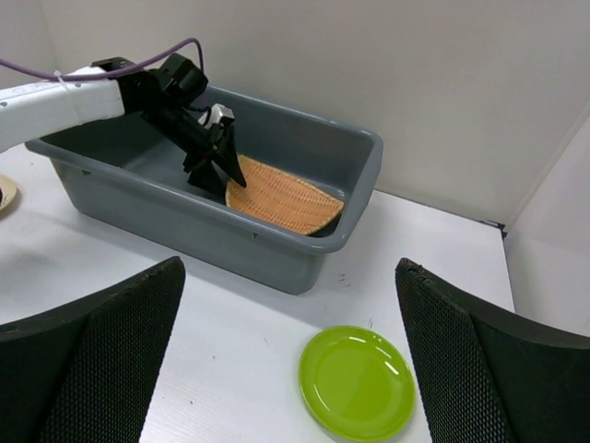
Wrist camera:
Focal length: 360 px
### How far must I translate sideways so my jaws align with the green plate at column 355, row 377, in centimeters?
Right: 7.3 cm

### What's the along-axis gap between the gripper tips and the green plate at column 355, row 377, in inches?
2.5 in

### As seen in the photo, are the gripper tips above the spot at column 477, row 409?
Yes

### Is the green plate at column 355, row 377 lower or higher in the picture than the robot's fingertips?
Lower

